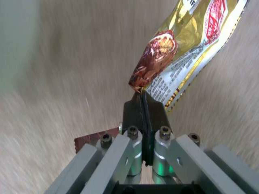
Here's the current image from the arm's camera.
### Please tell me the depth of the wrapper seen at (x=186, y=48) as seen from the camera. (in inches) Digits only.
4.8

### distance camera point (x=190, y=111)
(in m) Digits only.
0.166

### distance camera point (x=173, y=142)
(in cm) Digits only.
8.4

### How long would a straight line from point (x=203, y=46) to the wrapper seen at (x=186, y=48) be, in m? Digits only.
0.016

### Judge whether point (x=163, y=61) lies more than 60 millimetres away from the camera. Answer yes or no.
yes

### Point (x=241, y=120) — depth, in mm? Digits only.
159

